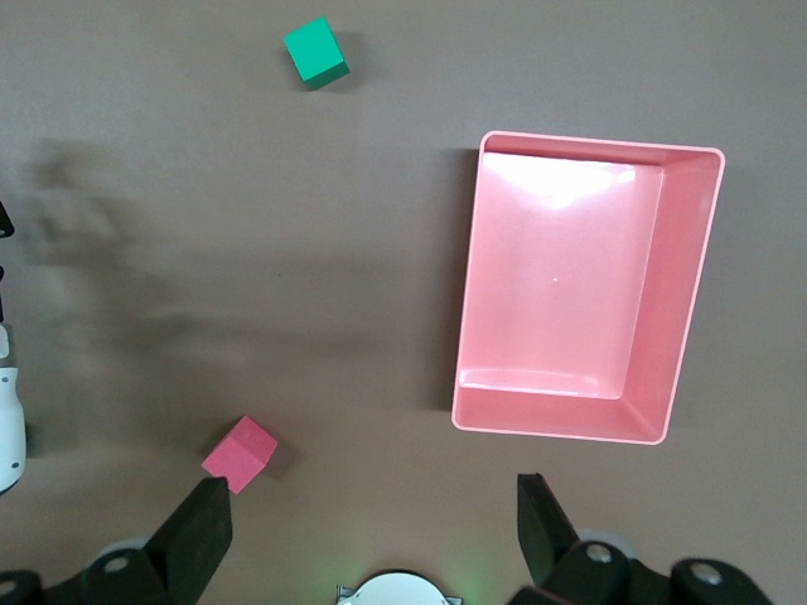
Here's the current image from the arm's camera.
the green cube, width 2.0 inches.
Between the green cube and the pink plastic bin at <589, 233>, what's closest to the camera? The green cube.
